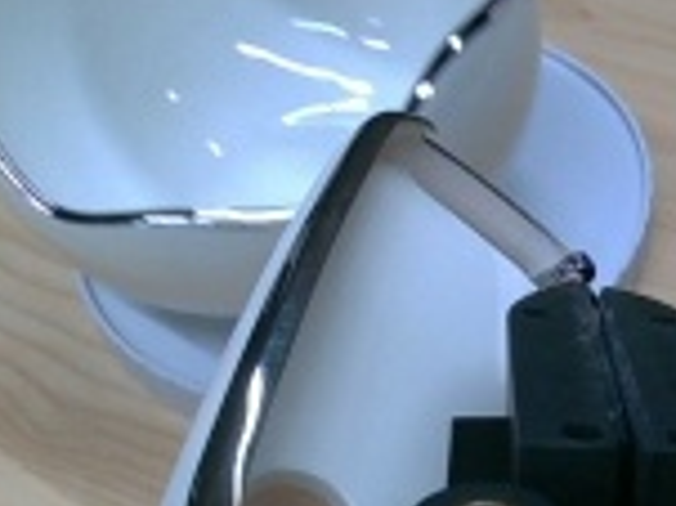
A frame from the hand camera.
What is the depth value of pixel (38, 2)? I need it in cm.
~26.9 centimetres
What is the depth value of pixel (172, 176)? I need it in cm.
~27.0 centimetres
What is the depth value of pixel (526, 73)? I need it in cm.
~21.9 centimetres
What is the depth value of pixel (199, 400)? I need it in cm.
~24.8 centimetres
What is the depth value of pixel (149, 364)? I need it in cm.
~25.6 centimetres
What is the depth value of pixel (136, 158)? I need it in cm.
~27.5 centimetres
